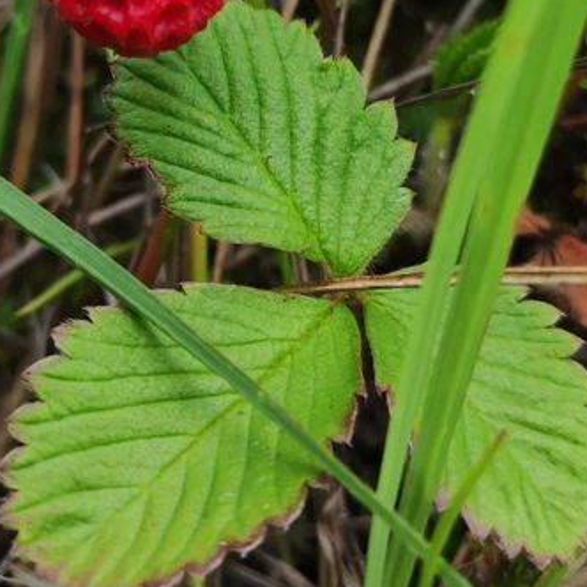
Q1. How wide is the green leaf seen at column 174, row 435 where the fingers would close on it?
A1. about 0.019 m

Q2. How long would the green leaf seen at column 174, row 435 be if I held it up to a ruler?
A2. about 0.028 m

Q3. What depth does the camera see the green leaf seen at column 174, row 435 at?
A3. about 0.113 m

